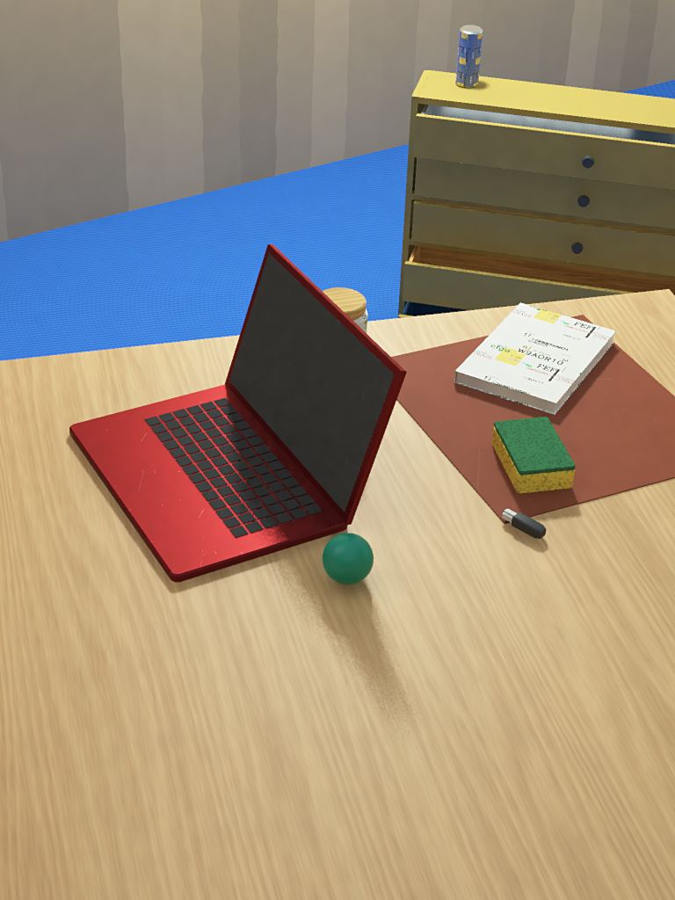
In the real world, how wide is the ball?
The width across the ball works out to 0.2 feet.
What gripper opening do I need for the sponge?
The span of the sponge from edge to edge is 0.3 feet.
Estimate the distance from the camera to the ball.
The ball has a depth from the camera of 5.6 feet.
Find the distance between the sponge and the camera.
The z-distance from the camera to the sponge is 6.2 feet.
